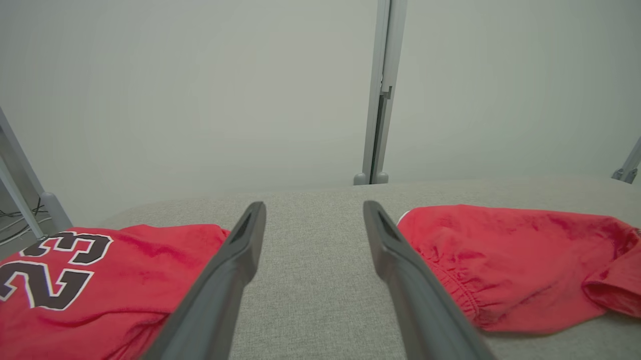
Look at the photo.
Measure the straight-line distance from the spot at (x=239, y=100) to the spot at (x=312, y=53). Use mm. 224
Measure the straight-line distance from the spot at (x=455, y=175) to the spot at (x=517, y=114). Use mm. 258
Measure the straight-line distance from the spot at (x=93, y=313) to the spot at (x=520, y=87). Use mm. 1019
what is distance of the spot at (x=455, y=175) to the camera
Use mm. 840
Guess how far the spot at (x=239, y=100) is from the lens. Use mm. 647
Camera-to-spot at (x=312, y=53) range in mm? 615
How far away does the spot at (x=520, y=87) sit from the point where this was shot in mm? 711
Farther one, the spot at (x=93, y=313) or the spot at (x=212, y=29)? spot at (x=212, y=29)
